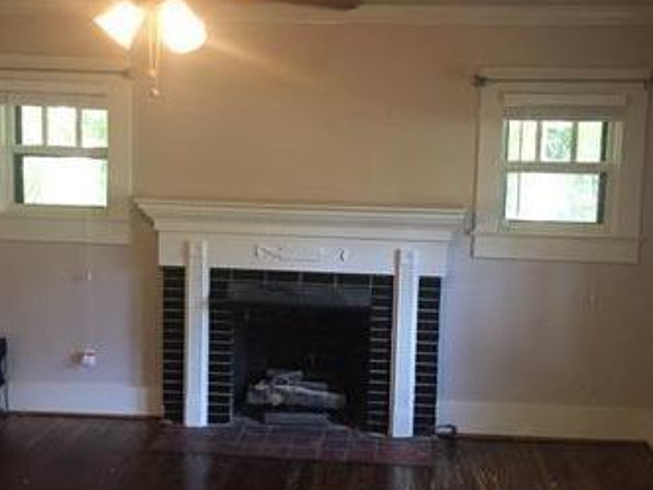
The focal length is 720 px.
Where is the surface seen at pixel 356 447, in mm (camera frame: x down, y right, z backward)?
(1093, 167, -3902)

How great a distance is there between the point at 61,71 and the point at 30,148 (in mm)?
486

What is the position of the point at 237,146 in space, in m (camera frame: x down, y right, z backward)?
(-0.56, -0.51, -4.11)

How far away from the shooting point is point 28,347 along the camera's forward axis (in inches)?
170

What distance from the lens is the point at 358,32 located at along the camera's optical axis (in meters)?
3.96

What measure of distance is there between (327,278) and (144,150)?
1.28m

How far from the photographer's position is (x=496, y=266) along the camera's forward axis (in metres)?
4.04

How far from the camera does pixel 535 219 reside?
159 inches

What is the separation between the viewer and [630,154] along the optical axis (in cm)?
383

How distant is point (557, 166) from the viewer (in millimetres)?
3952

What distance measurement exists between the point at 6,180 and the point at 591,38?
3.38m

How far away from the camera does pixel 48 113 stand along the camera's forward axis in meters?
4.19

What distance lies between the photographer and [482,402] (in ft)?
13.5

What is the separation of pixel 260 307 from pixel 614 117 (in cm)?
222

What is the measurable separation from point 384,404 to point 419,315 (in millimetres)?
541

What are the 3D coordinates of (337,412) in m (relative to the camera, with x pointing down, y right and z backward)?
(0.98, 0.07, -4.22)

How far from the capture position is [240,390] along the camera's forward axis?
426cm

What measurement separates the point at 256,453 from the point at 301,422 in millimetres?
448
